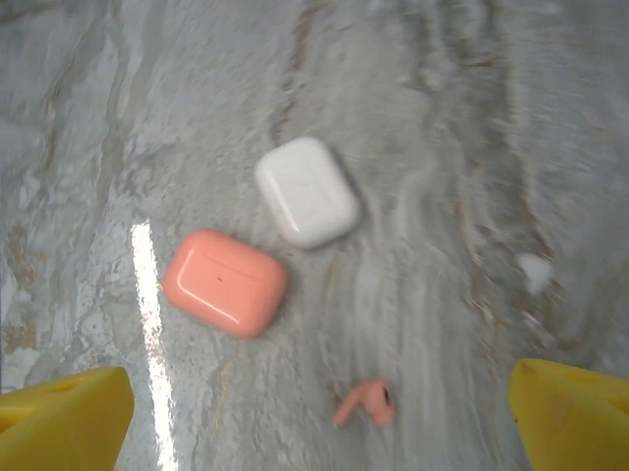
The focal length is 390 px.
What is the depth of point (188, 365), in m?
0.199
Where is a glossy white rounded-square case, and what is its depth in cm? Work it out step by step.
Location: (306, 190)
Opposite edges: (283, 144), (331, 240)
Apparent span = sqrt((331 - 283)**2 + (240 - 144)**2) = 107 px
Actual span ~ 5.9 cm
Distance from the camera = focal length * actual span / apparent span = 390 * 5.9 / 107 = 21.5 cm
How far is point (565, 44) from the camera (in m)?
0.244
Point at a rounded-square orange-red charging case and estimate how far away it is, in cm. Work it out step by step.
Location: (223, 284)
Opposite edges: (173, 259), (279, 307)
Apparent span = sqrt((279 - 173)**2 + (307 - 259)**2) = 116 px
Actual span ~ 5.9 cm
Distance from the camera = focal length * actual span / apparent span = 390 * 5.9 / 116 = 19.8 cm
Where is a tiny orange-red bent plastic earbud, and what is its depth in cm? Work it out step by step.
Location: (364, 403)
Opposite edges: (342, 401), (392, 402)
Apparent span = sqrt((392 - 342)**2 + (402 - 401)**2) = 50 px
Actual span ~ 2.4 cm
Distance from the camera = focal length * actual span / apparent span = 390 * 2.4 / 50 = 18.7 cm
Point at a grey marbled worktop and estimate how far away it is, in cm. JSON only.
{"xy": [442, 119], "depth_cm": 23.3}
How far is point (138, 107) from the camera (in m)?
0.238
